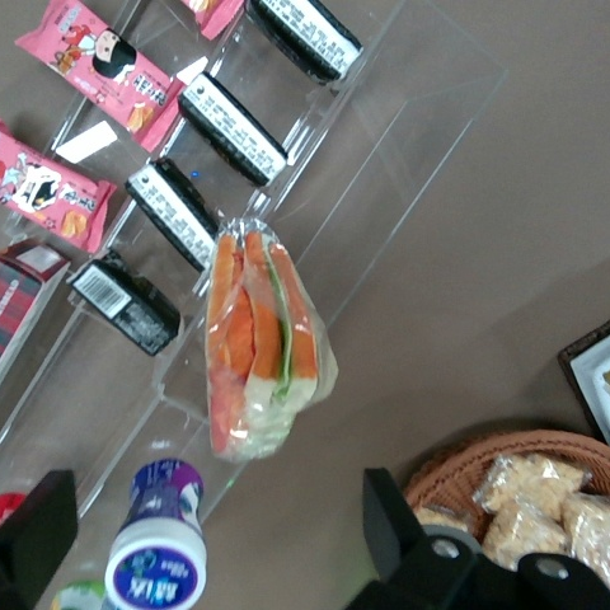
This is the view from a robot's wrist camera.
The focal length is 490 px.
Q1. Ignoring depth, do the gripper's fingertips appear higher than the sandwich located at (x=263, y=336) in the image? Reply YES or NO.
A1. NO

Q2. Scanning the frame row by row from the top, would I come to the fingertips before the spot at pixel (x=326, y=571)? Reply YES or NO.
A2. YES

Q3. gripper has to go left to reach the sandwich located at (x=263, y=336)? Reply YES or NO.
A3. NO

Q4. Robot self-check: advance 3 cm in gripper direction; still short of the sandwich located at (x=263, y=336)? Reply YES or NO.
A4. YES

